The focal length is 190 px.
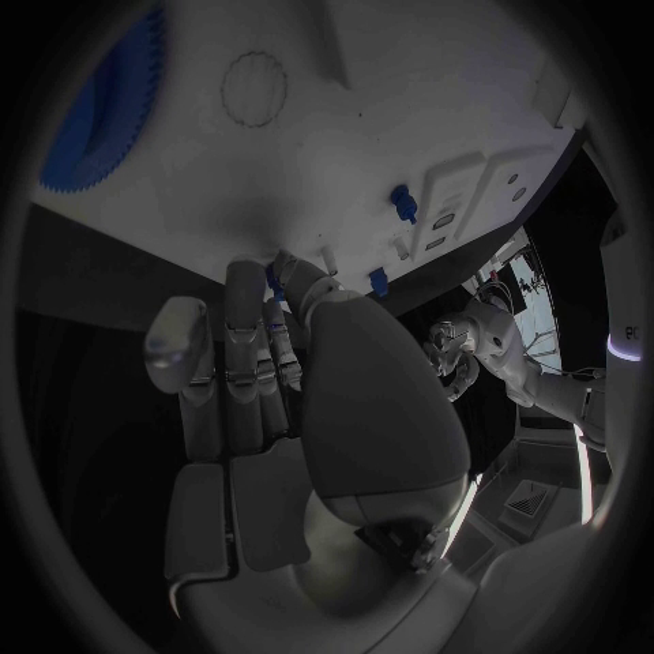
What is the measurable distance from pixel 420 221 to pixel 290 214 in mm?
114

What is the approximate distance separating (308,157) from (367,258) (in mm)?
119

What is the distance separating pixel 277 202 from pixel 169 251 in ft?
0.216

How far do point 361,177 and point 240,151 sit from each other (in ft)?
0.218

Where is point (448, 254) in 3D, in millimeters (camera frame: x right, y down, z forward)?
(205, -94, 248)

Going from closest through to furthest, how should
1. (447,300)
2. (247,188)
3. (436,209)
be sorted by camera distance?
1. (247,188)
2. (436,209)
3. (447,300)

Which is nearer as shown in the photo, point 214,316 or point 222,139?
point 222,139

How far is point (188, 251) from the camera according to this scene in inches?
3.42

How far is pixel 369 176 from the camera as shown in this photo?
0.301 feet

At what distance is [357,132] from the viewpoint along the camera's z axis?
0.217 feet

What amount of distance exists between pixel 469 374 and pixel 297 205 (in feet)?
0.985

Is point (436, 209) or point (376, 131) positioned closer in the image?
point (376, 131)

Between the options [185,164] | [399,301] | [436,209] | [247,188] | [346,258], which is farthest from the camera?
[399,301]

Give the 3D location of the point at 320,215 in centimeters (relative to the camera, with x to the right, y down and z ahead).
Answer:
(-0.1, -5.6, 10.8)

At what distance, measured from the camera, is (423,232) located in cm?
14.9

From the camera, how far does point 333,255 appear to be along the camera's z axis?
0.463ft

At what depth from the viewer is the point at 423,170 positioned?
9.5cm

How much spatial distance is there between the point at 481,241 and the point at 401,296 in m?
0.189

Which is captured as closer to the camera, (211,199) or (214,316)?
(211,199)

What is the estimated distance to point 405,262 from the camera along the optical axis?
0.717 feet

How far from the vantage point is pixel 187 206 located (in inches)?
2.57

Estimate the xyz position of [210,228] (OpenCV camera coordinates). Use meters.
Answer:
(-0.060, -0.042, 0.082)

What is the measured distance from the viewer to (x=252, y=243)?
10.6 centimetres
